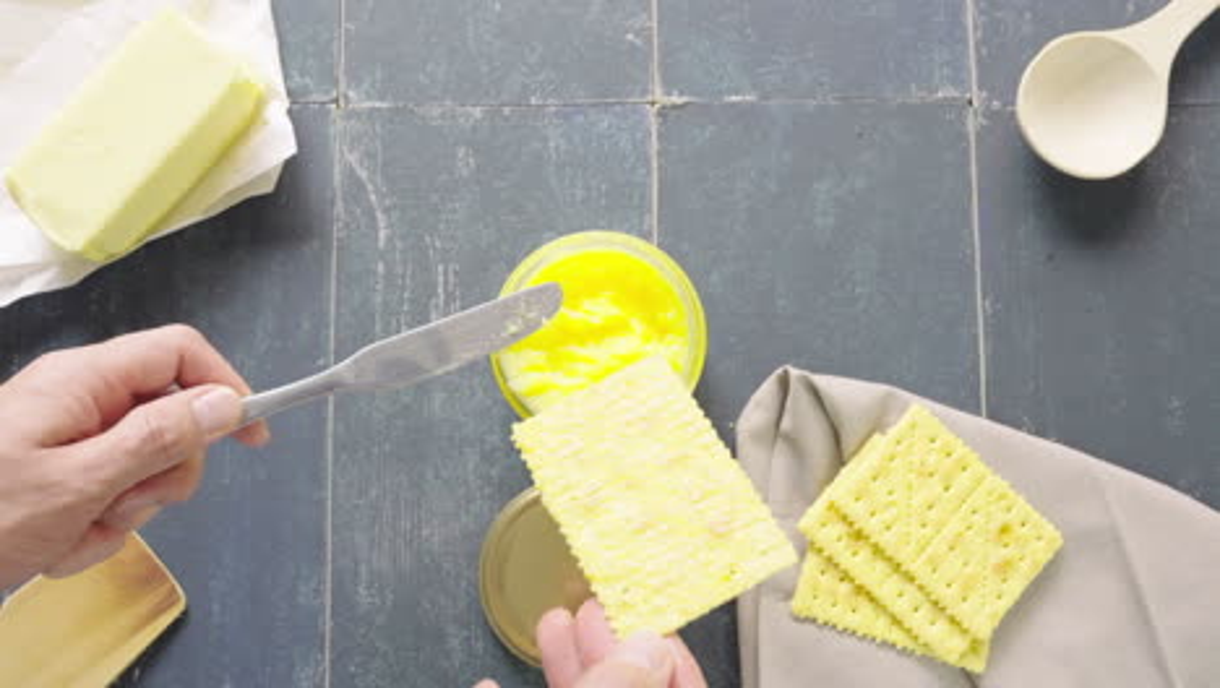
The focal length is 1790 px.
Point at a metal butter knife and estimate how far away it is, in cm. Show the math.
Position in the image: (421, 350)
Endpoints: (243, 415), (561, 301)
Span in the image = sqrt((561 - 243)**2 + (415 - 301)**2) = 338 px
True span ~ 12.0 cm
Depth = focal length * true span / span in the image = 1790 * 12.0 / 338 = 63.6 cm
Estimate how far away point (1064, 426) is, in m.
0.709
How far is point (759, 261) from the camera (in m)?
0.713
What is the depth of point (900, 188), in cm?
71.6
